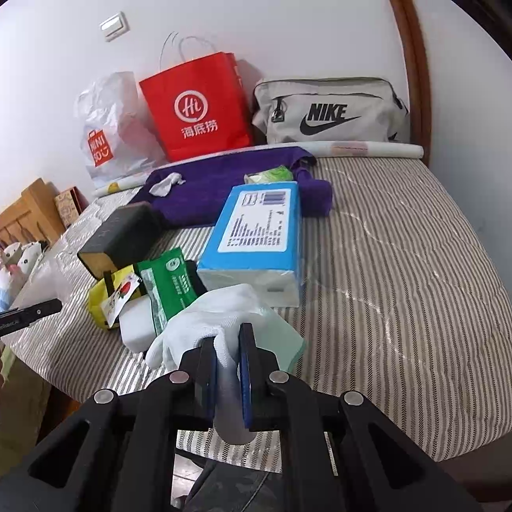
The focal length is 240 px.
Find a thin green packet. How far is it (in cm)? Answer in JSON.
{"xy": [165, 276], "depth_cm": 25.7}
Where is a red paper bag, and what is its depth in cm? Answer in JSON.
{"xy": [196, 100], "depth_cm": 47.6}
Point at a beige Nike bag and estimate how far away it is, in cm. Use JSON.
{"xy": [297, 109], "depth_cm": 43.2}
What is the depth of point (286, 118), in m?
0.452
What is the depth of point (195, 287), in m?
0.265
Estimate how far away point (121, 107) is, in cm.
48.1
